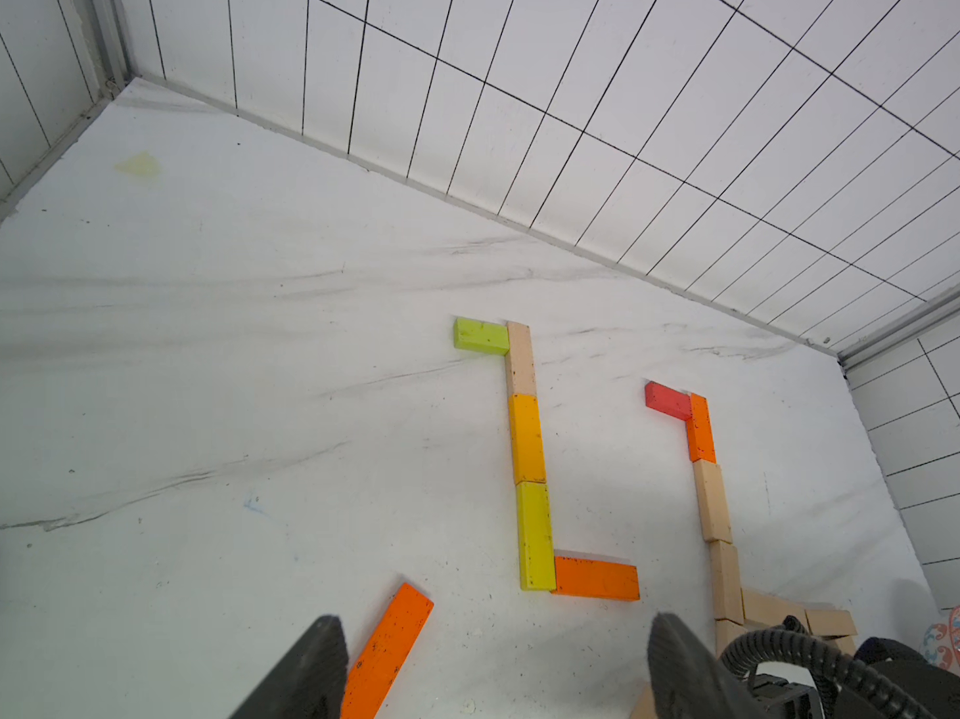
In gripper-forward terms, how far away is the lime block at pixel column 479, row 337 from the tips? Answer in centimetres.
Answer: 38.5
